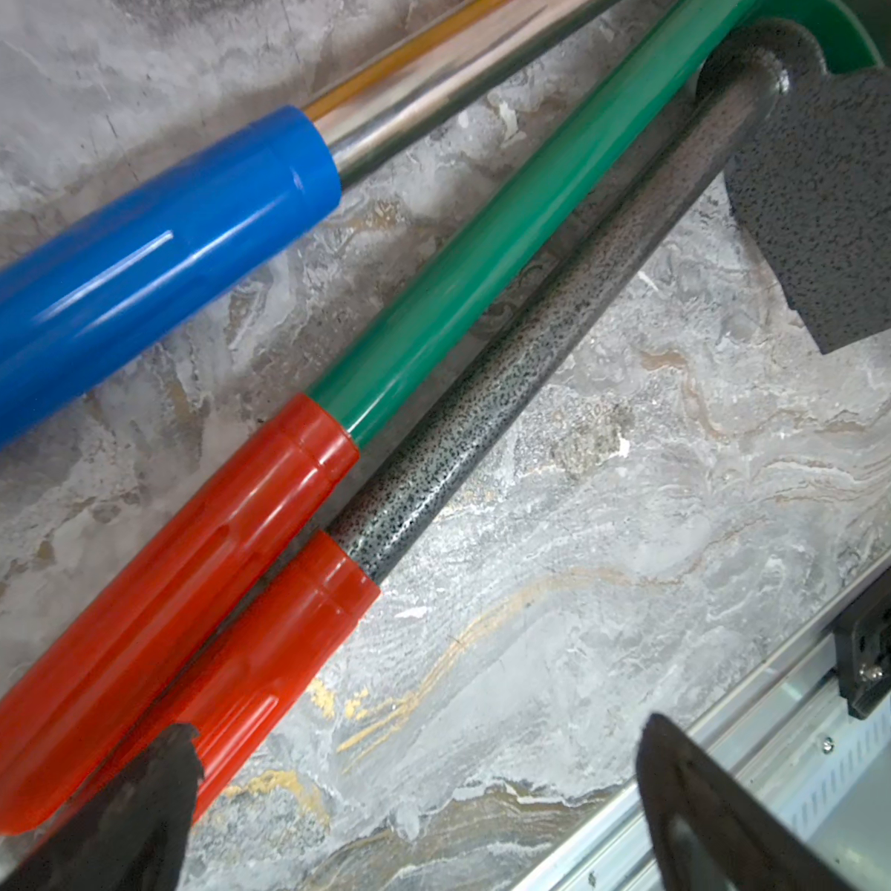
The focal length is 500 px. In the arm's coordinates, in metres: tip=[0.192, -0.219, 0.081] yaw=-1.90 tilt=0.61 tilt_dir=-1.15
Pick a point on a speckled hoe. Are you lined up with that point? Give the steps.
Speckled hoe: at (527, 369)
Spot straight below the gripper: (343, 648)
Error right in the picture ≈ 0.057 m
Error up in the picture ≈ 0.070 m
Picture right, in the arm's axes = (cos(yaw), sin(yaw)) = (cos(-1.90), sin(-1.90)) = (-0.323, -0.946)
Picture up, in the arm's axes = (-sin(yaw), cos(yaw)) = (0.946, -0.323)
Move = error right × picture right + error up × picture up = 0.057 × (-0.323, -0.946) + 0.070 × (0.946, -0.323) = (0.048, -0.077) m
Goal = tip + move = (0.192, -0.219) + (0.048, -0.077) = (0.240, -0.296) m
Length of the move = √(0.048² + (-0.077)²) = 0.091 m
Lined up (within 0.02 m)? 0.091 ≥ 0.02, so no
